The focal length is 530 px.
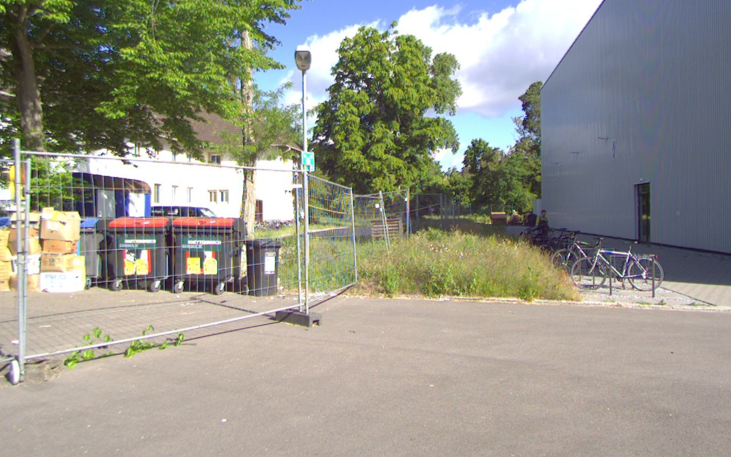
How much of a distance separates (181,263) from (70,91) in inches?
294

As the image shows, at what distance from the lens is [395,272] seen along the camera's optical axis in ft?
34.9

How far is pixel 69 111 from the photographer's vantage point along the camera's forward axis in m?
13.4

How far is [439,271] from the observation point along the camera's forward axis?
10461 millimetres

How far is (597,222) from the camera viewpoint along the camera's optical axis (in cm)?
3556

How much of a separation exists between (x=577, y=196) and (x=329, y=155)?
25.1m

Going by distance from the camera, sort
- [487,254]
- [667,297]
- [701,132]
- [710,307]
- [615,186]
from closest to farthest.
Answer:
1. [710,307]
2. [667,297]
3. [487,254]
4. [701,132]
5. [615,186]

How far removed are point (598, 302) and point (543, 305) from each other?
41.1 inches

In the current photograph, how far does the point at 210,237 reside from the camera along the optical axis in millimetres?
9865

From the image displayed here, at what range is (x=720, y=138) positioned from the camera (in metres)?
19.8

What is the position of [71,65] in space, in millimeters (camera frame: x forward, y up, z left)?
(12958, 4091, 7665)

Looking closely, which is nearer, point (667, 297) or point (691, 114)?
point (667, 297)

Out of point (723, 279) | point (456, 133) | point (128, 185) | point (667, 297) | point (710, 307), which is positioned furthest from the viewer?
point (456, 133)

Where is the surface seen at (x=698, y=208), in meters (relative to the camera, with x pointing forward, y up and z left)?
(20.87, 0.75, -12.38)

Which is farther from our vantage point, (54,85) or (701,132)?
(701,132)

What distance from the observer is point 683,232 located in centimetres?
2284

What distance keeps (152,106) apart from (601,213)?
29.9 meters

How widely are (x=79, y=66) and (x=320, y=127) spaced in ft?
130

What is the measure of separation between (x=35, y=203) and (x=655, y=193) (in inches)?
1000

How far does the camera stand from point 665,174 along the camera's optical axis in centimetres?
2455

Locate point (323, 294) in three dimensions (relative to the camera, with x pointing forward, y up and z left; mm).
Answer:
(9668, -1155, 791)

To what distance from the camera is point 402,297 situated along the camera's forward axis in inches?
376

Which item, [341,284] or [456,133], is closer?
[341,284]
